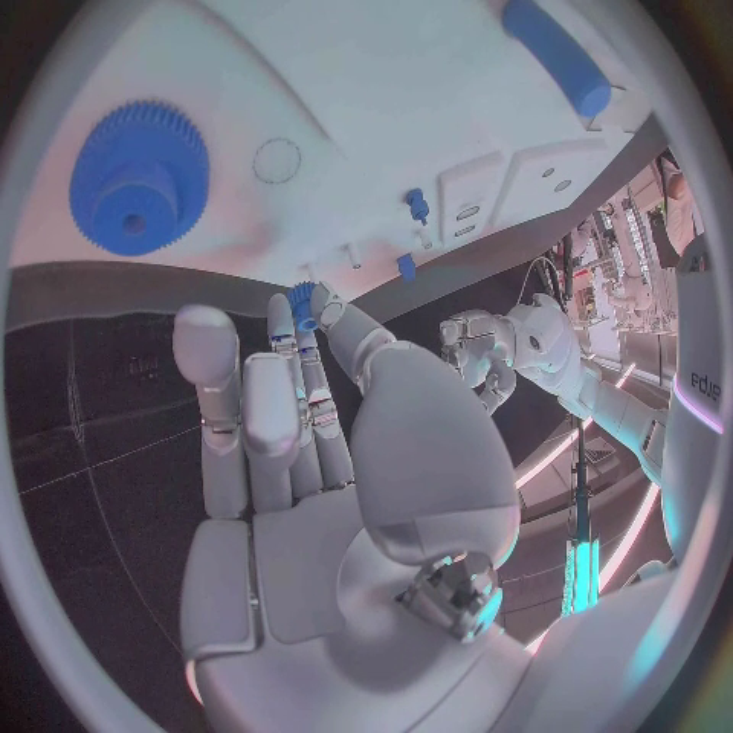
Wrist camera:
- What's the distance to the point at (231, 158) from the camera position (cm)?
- around 6.2 cm
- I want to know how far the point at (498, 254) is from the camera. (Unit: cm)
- around 34.2 cm
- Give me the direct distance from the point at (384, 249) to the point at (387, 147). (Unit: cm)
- around 12.5 cm
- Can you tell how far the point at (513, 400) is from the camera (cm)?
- around 110.8 cm
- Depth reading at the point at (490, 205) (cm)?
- around 15.8 cm
